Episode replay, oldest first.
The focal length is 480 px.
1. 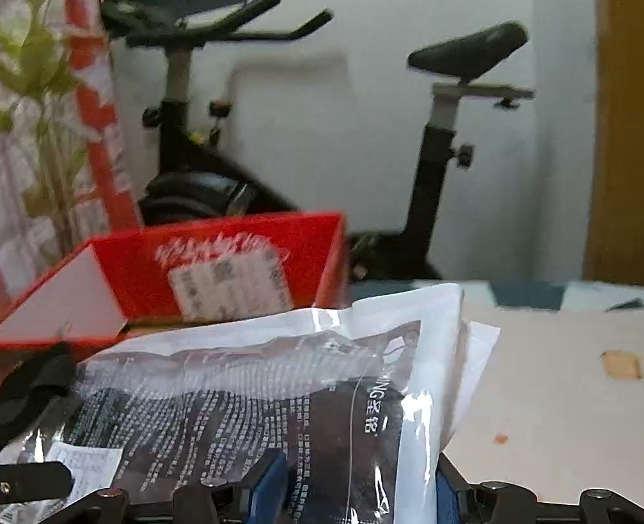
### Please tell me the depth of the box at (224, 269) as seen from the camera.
50.7 centimetres.

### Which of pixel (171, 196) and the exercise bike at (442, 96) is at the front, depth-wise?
The exercise bike at (442, 96).

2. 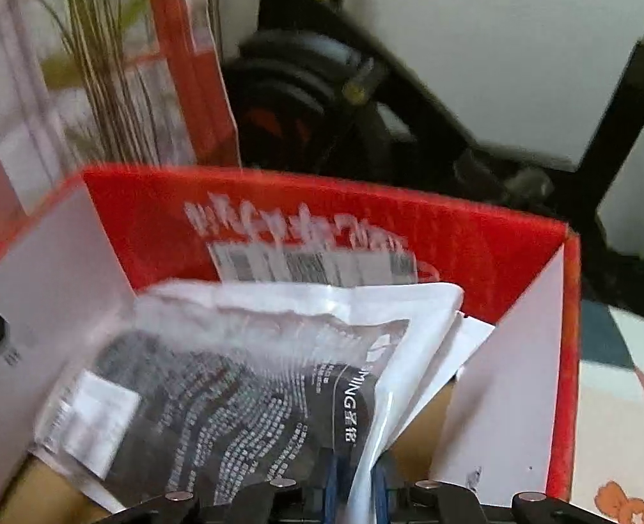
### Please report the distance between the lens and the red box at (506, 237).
20.7 centimetres.

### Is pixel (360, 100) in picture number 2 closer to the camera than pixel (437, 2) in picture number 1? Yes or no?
Yes.

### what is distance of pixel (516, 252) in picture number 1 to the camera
124.7 centimetres.

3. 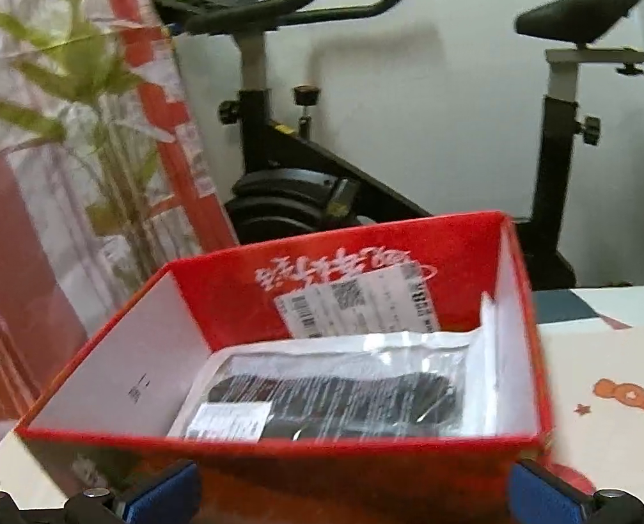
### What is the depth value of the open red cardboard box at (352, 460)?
16.8 centimetres.

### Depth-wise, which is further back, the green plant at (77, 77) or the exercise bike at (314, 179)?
The exercise bike.

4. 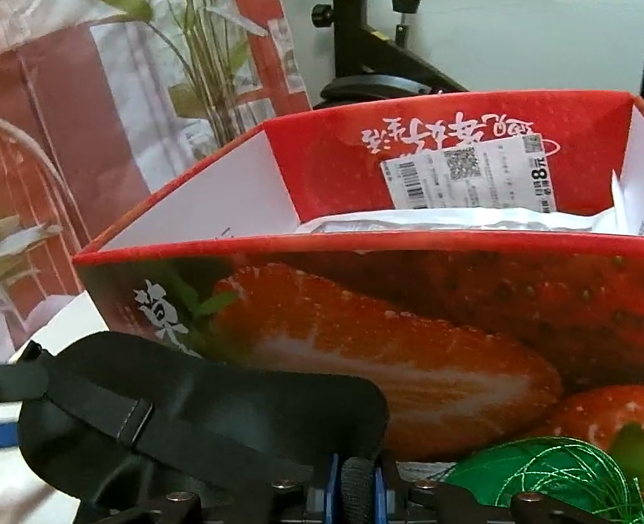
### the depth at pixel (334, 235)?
16.3 centimetres.

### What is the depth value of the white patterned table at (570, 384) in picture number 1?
37.5 centimetres.

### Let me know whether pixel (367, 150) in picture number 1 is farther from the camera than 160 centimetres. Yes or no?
No.

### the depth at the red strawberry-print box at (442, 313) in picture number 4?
15.7 centimetres.

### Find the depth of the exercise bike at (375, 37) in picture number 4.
84.7 centimetres.

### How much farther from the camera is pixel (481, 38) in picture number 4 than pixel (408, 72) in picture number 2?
26.0 centimetres.

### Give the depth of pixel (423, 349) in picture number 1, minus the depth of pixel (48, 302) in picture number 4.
-34.5 centimetres.

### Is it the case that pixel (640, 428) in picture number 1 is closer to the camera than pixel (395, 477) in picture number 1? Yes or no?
No.

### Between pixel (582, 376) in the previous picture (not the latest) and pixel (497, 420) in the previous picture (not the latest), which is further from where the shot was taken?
Pixel (582, 376) in the previous picture (not the latest).

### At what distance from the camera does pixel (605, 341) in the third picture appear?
35.5 centimetres.

